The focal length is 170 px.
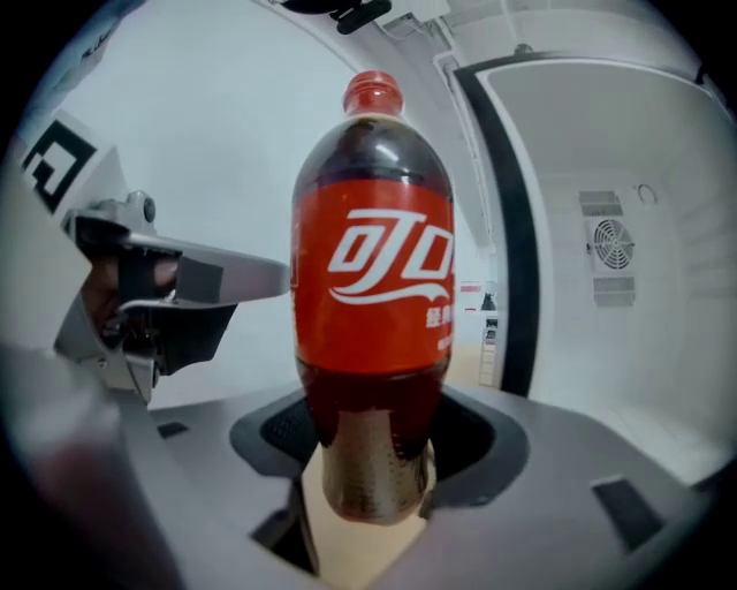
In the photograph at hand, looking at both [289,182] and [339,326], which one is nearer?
[339,326]

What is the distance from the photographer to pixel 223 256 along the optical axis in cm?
7.7

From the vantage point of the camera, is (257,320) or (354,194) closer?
(354,194)

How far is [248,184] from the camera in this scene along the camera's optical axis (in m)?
0.289

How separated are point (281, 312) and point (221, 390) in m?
0.201

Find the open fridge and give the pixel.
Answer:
(615, 288)

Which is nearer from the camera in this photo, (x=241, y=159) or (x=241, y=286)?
(x=241, y=286)

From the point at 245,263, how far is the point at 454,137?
10.217 feet

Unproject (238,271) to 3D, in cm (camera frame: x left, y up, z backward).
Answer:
(7.6, 1.2, -8.5)

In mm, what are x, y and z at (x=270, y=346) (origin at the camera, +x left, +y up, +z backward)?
(218, -115, -334)

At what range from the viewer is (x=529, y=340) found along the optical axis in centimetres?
9.0

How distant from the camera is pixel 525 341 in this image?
9.2 cm

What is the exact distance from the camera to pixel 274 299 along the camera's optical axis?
0.344 m

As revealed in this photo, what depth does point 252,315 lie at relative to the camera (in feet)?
1.013

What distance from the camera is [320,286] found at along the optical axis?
0.055 metres

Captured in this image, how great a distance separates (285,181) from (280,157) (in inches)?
2.74

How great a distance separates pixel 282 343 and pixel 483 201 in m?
3.910

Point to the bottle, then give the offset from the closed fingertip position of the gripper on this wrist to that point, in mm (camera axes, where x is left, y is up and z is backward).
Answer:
(370,288), offset (-6, 54, 56)

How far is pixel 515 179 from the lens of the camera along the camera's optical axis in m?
0.091
